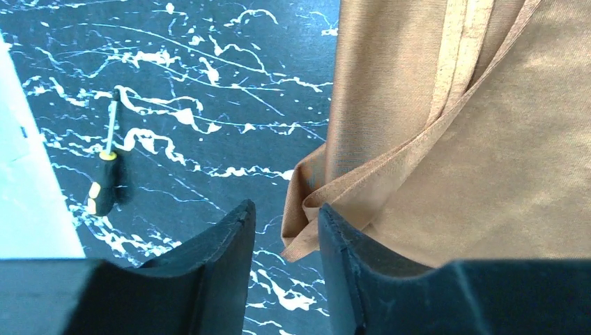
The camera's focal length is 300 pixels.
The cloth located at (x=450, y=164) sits 0.10 metres from the gripper's fingertips.
